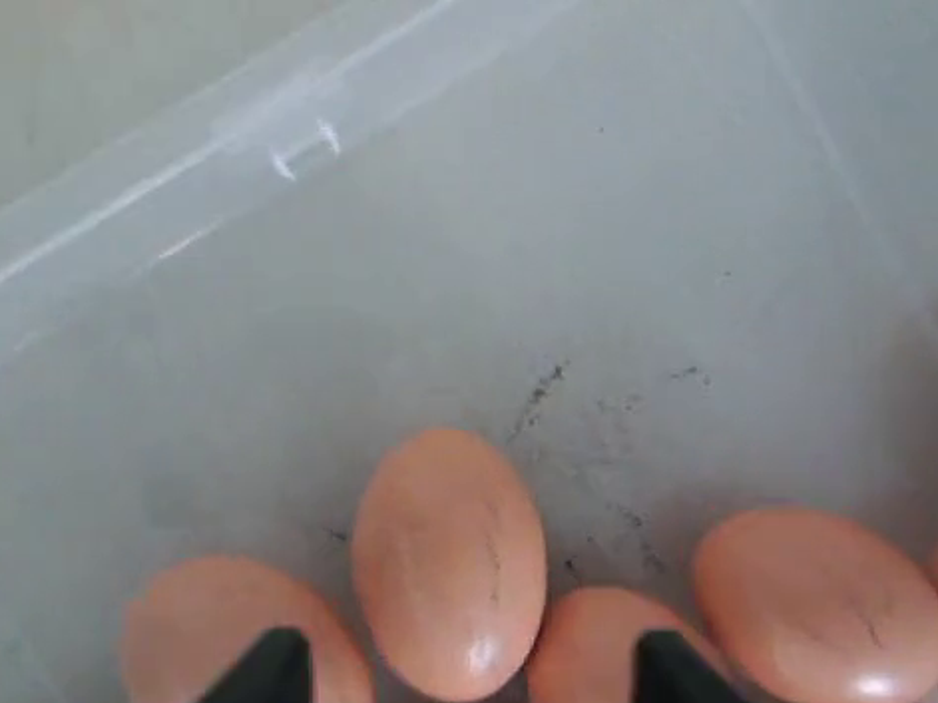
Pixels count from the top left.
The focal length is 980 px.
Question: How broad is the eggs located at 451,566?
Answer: around 1.6 inches

